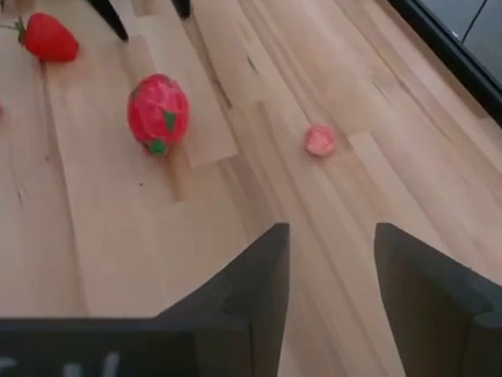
Q1. Does the large red fruit at 159,104 stretch wider than 3 cm? Write 1 for yes and 0 for no.
A1. 1

Q2. camera to the large red fruit at 159,104 distance pls
Report lengths in centimetres.
A2. 28.5

